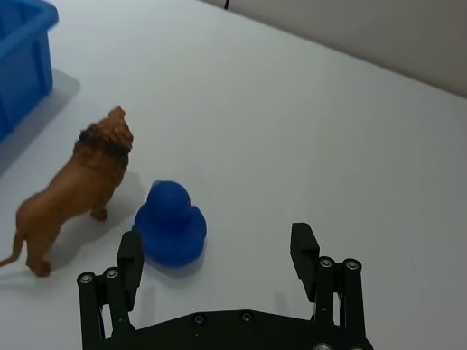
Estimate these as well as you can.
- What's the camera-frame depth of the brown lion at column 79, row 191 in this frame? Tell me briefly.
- 0.203 m or so.
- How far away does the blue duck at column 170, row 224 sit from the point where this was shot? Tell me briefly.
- 0.219 m, roughly.
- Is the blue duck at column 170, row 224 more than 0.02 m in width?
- yes
